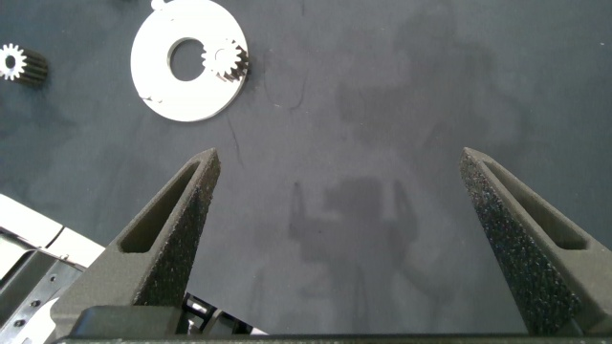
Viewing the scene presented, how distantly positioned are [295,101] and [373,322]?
249mm

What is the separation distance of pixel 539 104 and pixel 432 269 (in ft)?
0.646

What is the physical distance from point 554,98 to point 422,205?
166 mm

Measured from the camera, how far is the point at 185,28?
0.343 m

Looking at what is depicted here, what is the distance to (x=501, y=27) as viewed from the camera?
1.017 feet

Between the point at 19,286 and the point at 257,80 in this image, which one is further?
the point at 19,286

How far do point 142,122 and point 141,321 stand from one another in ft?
1.151

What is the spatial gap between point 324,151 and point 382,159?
6.2 centimetres

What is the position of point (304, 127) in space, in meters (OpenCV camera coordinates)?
(-0.006, -0.049, 0.336)

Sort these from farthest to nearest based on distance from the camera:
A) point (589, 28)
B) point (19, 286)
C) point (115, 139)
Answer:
point (19, 286), point (115, 139), point (589, 28)

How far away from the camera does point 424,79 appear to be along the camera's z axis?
0.320m

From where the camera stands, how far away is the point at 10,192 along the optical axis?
0.382 meters

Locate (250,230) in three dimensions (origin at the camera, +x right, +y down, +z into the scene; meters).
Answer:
(-0.067, 0.064, 0.343)

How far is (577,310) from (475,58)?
30.6cm

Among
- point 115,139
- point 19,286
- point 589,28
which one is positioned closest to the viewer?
point 589,28

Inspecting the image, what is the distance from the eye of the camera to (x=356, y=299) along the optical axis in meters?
0.328

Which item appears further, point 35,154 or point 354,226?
point 35,154

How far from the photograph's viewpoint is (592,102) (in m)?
0.300

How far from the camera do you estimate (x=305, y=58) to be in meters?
0.336

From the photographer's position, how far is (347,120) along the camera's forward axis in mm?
330

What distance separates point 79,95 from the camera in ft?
1.219

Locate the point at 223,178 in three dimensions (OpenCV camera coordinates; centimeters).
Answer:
(-9.7, 0.6, 34.8)

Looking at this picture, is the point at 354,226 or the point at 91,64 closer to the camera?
the point at 354,226
